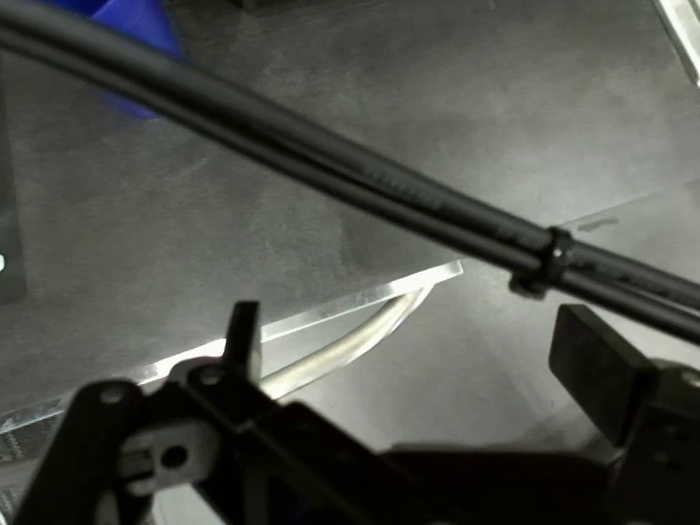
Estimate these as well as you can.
How far is the spot at 124,467 from me, looking through this camera? 0.092 m
How much farther than the spot at 154,427 is the spot at 545,109 from the camera? 0.311 m
I need to know if the spot at 437,370 is closer than 3 m to the camera. yes
Estimate the real-world distance between the spot at 113,389 and the spot at 124,467. 0.016 m
Say whether the spot at 162,172 sits closer to the lens than the spot at 113,389 does. no
Between the spot at 154,427 and the spot at 284,466, how far is it? 0.035 m
Tell me how far into the scene the spot at 284,466 sits, measured from the camera. 0.085 m
Could you work out the distance between the spot at 162,172 and the spot at 437,370? 1.048 m
